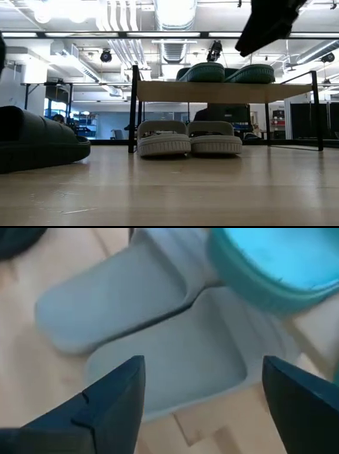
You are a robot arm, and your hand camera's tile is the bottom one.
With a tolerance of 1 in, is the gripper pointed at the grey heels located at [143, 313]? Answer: nope
